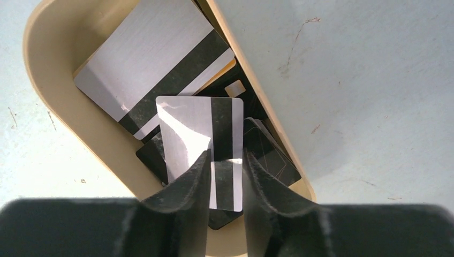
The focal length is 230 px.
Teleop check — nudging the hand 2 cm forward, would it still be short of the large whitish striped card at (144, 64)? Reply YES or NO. YES
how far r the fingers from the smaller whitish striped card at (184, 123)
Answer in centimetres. 3.4 cm
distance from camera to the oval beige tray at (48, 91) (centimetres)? 12.5 cm
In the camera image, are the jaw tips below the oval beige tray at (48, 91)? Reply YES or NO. YES
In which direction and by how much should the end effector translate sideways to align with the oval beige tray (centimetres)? 9.7 cm left
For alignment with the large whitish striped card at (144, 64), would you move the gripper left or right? Left
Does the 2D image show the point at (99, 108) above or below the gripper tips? Above
